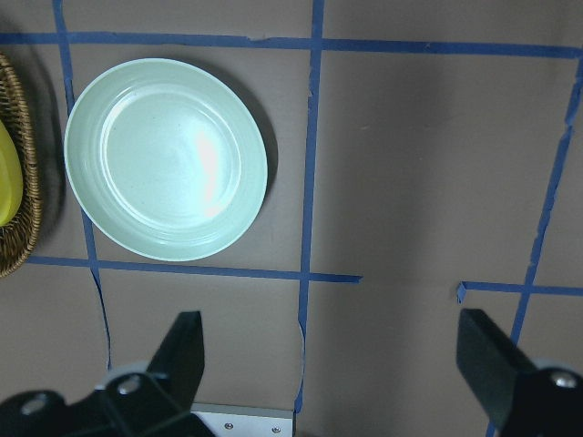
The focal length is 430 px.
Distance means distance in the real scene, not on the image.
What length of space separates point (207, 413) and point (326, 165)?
0.342 meters

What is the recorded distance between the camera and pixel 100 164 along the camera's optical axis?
16.64 inches

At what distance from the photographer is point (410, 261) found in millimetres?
449

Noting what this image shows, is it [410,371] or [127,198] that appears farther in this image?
[410,371]

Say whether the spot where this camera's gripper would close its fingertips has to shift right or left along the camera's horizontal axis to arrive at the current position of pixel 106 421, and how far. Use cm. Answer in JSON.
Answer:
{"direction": "left", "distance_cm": 5.2}

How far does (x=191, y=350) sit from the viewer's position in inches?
5.10

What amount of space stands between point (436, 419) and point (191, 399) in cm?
47.8

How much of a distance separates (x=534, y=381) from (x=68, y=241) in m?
0.478

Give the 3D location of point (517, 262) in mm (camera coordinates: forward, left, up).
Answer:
(442, -228, -47)

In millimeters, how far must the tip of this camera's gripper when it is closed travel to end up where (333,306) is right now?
321

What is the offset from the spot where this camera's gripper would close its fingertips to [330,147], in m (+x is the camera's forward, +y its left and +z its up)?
(0.254, -0.019, 0.106)

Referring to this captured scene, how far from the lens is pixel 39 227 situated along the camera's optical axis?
463 mm

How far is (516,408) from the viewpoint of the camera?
0.090 metres

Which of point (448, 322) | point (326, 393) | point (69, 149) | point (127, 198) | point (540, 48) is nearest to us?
point (540, 48)

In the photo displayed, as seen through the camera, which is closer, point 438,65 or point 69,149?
point 438,65

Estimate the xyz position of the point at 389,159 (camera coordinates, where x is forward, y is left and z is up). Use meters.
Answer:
(0.414, -0.088, 0.056)

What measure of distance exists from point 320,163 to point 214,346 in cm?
25.2

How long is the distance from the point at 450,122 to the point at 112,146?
12.84 inches

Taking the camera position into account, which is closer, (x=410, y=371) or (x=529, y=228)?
(x=529, y=228)

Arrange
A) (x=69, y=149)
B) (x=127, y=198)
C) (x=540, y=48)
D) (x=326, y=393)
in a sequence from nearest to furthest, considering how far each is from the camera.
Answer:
(x=540, y=48)
(x=69, y=149)
(x=127, y=198)
(x=326, y=393)

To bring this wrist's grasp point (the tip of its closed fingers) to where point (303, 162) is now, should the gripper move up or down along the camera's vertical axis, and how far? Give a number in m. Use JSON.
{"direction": "up", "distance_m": 0.093}

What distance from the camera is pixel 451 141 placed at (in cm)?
40.4

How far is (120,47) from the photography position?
39.4 centimetres

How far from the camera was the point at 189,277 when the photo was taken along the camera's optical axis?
0.472m

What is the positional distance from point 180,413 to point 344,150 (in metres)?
0.353

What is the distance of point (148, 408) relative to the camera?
3.53 inches

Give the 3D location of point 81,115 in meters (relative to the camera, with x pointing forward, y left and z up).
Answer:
(0.397, 0.203, 0.096)
